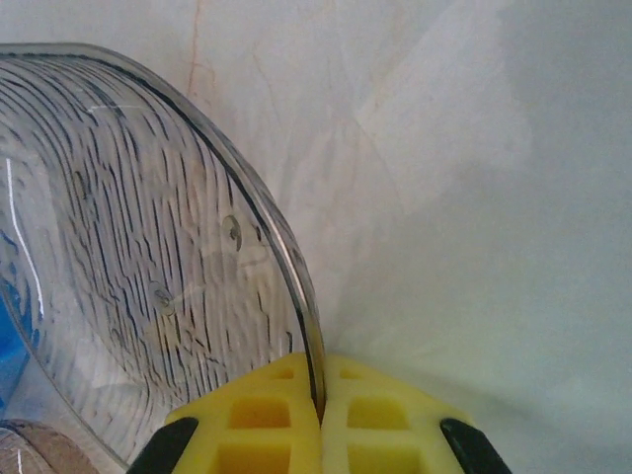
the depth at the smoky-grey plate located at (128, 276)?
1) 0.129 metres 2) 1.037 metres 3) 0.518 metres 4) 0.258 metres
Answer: 1) 0.129 metres
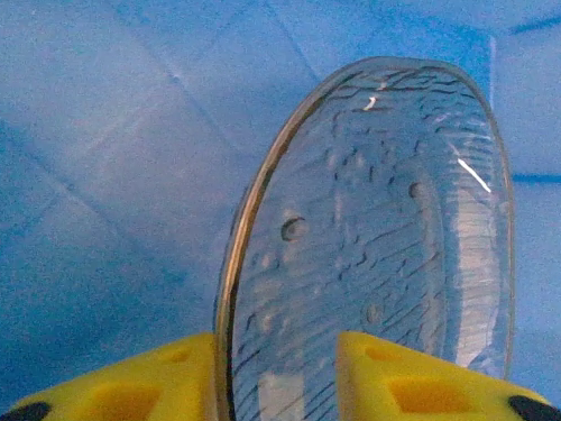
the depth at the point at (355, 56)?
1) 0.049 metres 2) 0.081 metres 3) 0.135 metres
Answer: 3) 0.135 metres
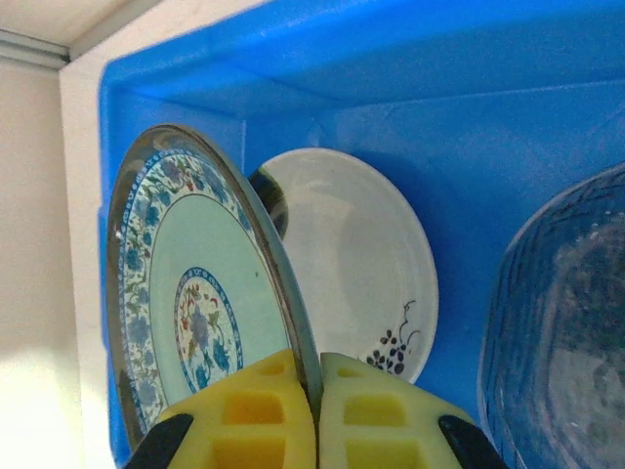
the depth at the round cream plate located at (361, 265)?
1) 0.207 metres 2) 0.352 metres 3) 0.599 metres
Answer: 1) 0.207 metres
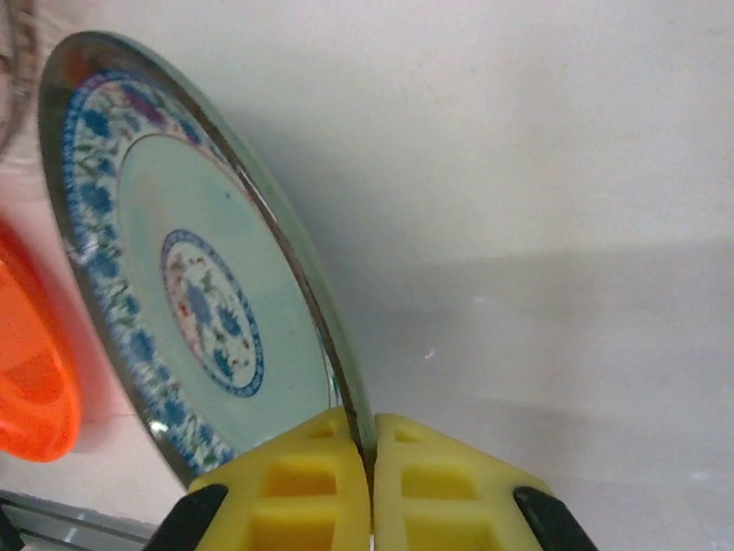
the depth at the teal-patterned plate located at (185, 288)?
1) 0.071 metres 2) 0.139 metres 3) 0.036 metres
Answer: 2) 0.139 metres
